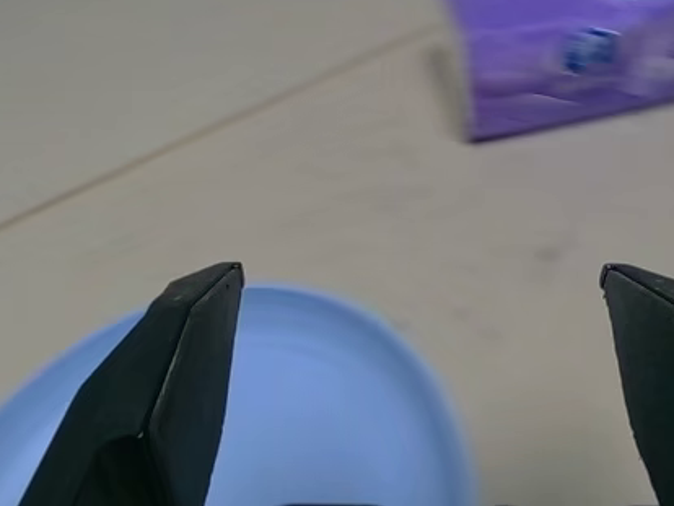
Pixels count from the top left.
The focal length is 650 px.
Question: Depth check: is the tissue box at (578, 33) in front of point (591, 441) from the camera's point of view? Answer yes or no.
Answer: No

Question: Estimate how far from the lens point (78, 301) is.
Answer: Roughly 32.5 cm from the viewpoint.

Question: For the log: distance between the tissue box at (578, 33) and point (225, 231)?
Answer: Around 20.0 cm.

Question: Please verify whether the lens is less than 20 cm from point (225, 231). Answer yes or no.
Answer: No

